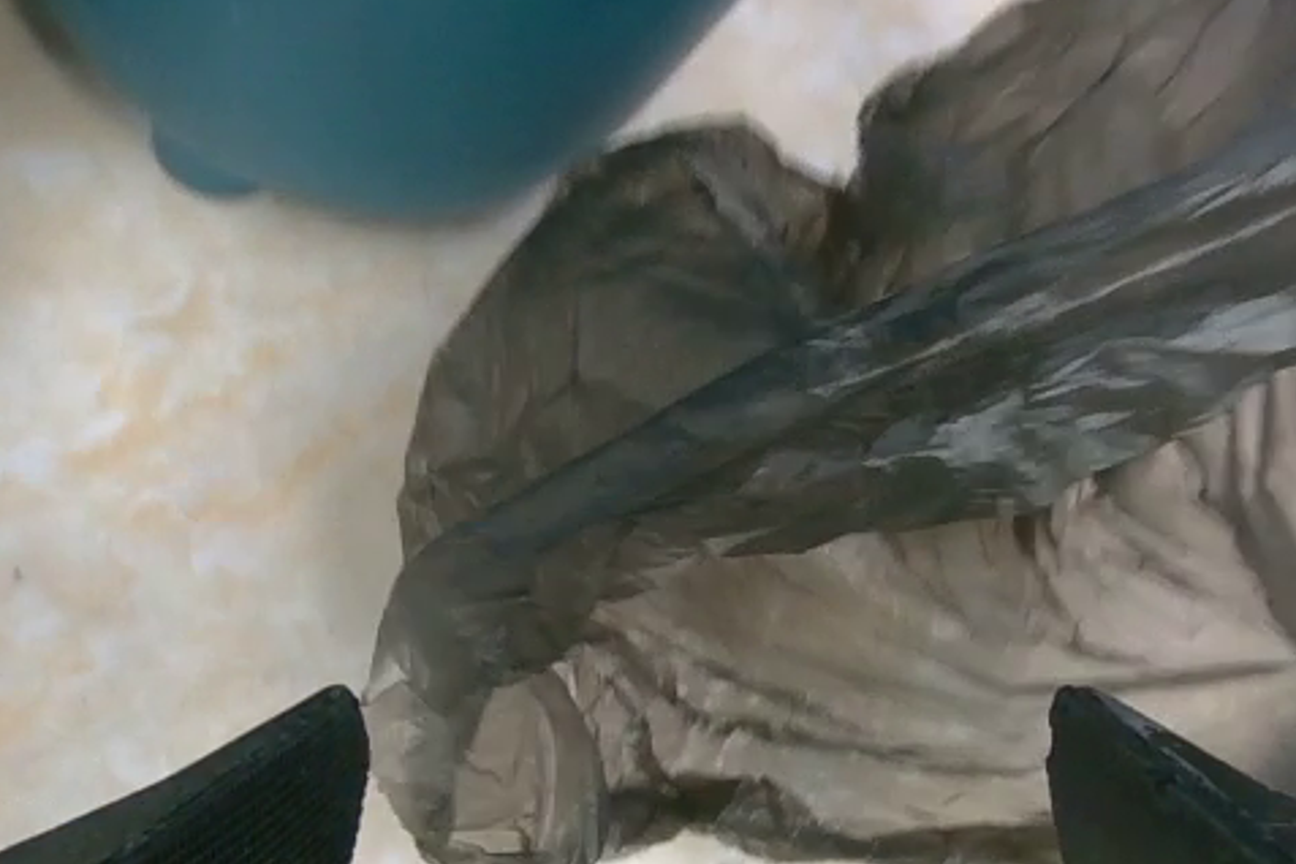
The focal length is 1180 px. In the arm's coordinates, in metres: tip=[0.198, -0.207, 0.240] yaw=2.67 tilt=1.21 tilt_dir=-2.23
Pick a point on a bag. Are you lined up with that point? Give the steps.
Bag: pixel (1180, 403)
Going straight down, the gripper lands at: (358, 835)
Error right in the picture ≈ 0.059 m
Error up in the picture ≈ 0.045 m
Picture right, in the arm's axes = (cos(yaw), sin(yaw)) = (cos(2.67), sin(2.67)) = (-0.891, 0.454)
Picture up, in the arm's axes = (-sin(yaw), cos(yaw)) = (-0.454, -0.891)
Move = error right * picture right + error up * picture up = 0.059 * (-0.891, 0.454) + 0.045 * (-0.454, -0.891) = (-0.073, -0.013) m
Target = tip + move = (0.198, -0.207) + (-0.073, -0.013) = (0.125, -0.220) m
Distance to move = sqrt((-0.073)^2 + (-0.013)^2) = 0.074 m
Lined up (within 0.02 m)? 0.074 >= 0.02, so no
